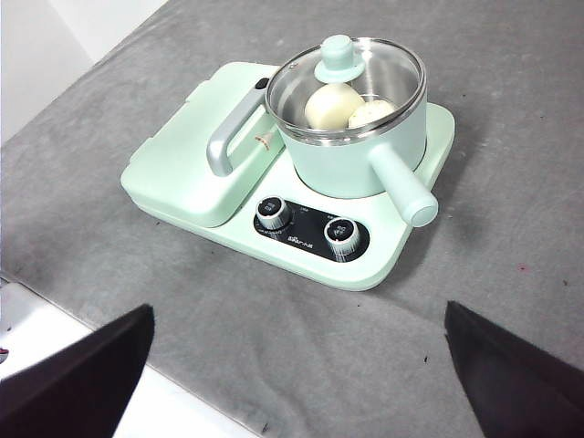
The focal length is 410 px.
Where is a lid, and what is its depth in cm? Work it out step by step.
Position in the image: (381, 70)
Edges: (279, 126), (413, 53)
Span in pixels = sqrt((413 - 279)**2 + (126 - 53)**2) = 153 px
True span ~ 15.3 cm
Distance from the camera = focal length * true span / span in pixels = 410 * 15.3 / 153 = 41.0 cm
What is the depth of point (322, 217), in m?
0.432
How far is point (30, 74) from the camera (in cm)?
133.5
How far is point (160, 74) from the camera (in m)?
0.820
